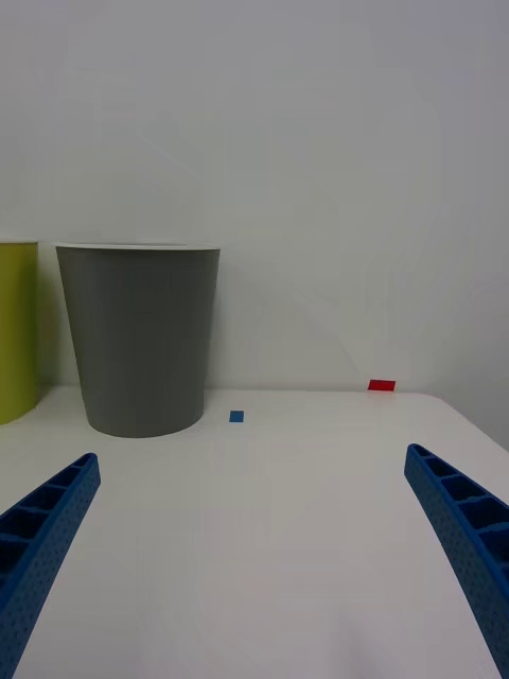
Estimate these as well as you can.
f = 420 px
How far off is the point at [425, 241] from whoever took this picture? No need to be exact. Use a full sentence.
The distance from the camera to the point at [425, 241] is 25 in.

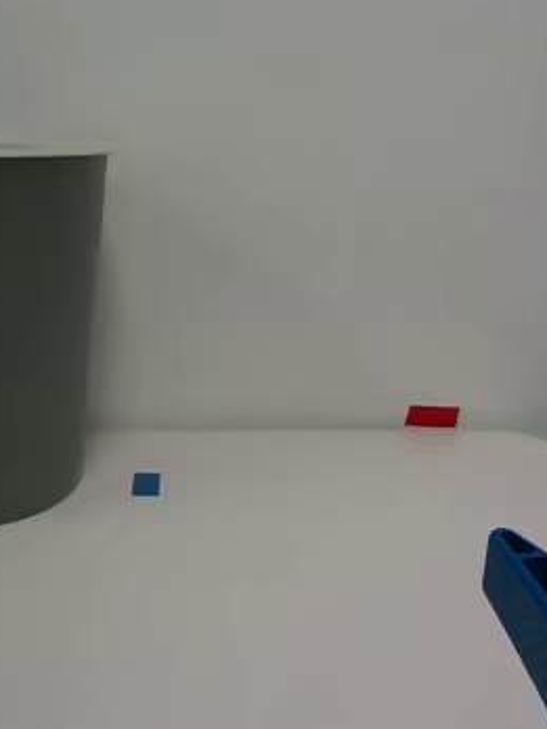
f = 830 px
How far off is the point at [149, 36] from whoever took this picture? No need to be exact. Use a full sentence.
The distance from the camera to the point at [149, 36] is 23 in.

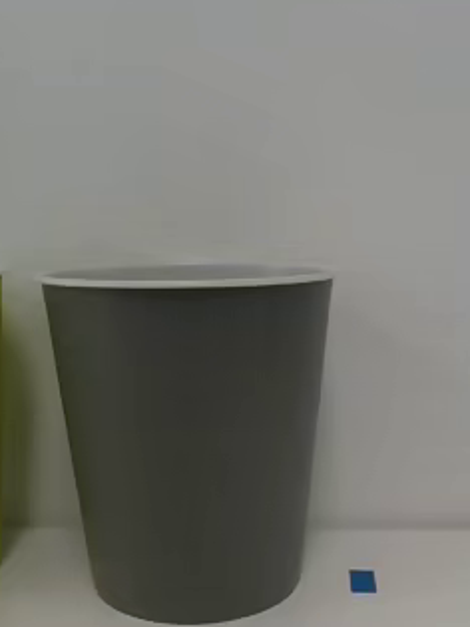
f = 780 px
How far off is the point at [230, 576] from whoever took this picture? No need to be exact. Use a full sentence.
The distance from the camera to the point at [230, 576] is 20 in.

